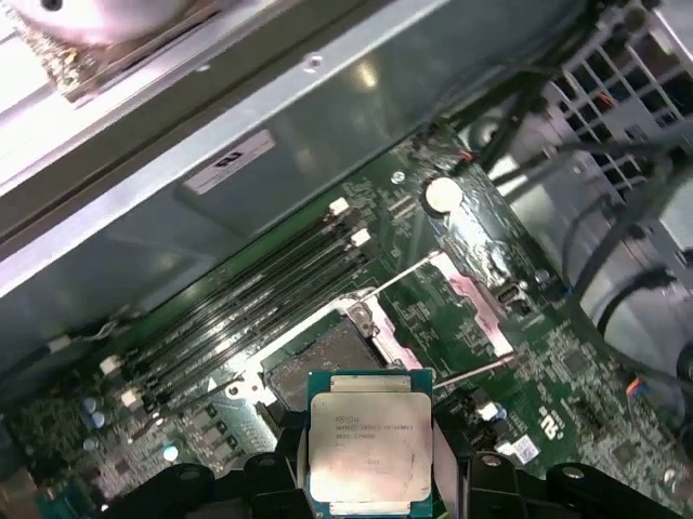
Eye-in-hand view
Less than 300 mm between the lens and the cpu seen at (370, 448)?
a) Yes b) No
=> a)
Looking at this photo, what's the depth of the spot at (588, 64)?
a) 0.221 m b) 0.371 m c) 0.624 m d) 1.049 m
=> a)
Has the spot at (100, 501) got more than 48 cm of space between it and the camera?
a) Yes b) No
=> b)
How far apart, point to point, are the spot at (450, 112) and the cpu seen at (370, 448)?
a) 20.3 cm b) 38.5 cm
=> a)
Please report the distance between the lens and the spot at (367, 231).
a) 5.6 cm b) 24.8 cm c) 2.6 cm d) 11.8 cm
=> b)
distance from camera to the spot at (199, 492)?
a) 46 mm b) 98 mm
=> b)
